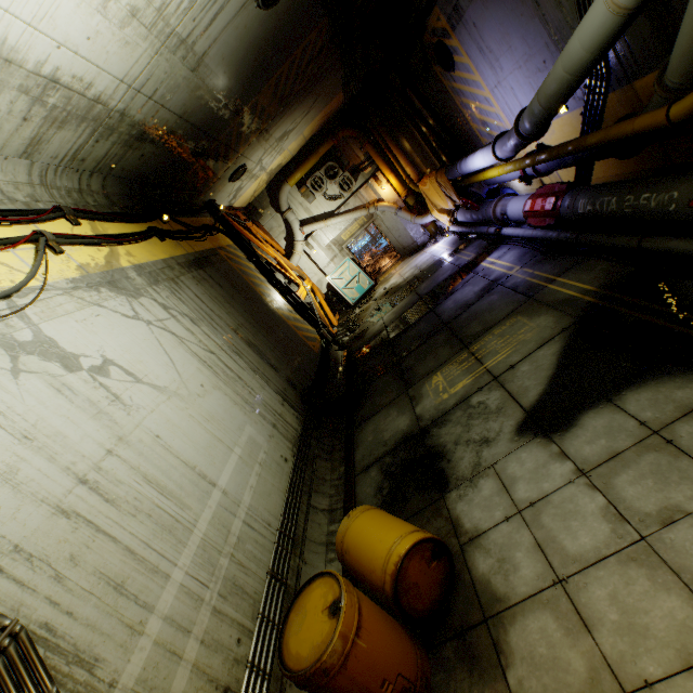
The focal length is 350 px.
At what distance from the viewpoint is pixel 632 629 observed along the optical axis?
2.46 meters

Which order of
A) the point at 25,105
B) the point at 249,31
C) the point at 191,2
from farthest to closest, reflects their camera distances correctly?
the point at 249,31 → the point at 191,2 → the point at 25,105

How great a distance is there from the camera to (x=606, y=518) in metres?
3.07

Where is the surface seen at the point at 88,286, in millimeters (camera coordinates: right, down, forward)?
(-3764, -876, 5051)

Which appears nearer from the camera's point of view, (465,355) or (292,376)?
(465,355)

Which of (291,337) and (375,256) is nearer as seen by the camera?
(291,337)

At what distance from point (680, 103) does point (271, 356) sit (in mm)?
7779

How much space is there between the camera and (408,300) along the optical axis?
39.6 ft

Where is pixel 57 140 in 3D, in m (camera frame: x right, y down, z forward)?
(-4.40, -3.15, 5.29)

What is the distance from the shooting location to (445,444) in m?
5.25

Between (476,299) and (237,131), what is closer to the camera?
(476,299)

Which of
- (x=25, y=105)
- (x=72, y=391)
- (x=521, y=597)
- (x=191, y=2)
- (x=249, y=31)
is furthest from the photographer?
(x=249, y=31)

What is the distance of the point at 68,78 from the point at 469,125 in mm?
10415

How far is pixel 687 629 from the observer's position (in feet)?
7.49

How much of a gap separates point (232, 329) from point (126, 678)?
589 cm

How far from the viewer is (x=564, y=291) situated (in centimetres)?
605

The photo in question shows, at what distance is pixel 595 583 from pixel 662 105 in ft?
18.6

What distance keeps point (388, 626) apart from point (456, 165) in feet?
37.8

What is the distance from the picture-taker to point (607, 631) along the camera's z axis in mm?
2533

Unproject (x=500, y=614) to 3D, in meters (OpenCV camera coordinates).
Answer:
(1.37, 2.39, 3.09)

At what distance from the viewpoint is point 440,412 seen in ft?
19.6

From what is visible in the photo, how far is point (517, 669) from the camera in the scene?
2.73 meters

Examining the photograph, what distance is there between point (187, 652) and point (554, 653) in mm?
3060
